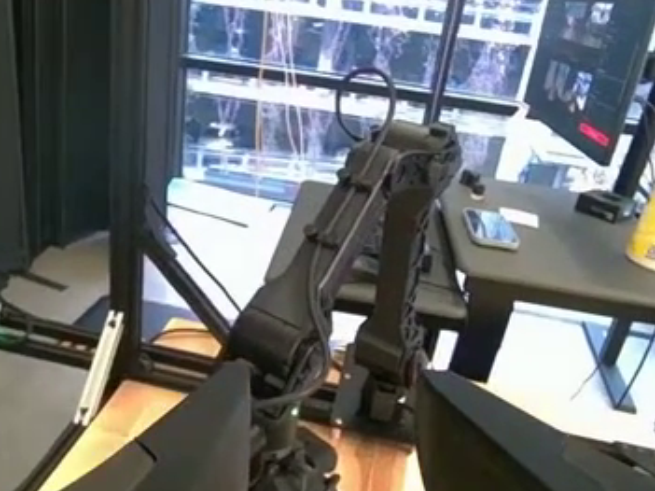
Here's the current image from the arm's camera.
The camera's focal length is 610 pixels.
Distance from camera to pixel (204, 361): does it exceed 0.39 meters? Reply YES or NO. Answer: YES
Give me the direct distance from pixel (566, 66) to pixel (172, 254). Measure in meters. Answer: 0.87 meters
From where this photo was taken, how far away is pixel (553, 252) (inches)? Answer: 46 inches
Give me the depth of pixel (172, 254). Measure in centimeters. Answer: 77 centimeters
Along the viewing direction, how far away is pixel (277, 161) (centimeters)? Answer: 384 centimeters
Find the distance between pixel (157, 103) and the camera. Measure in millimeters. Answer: 725 millimeters
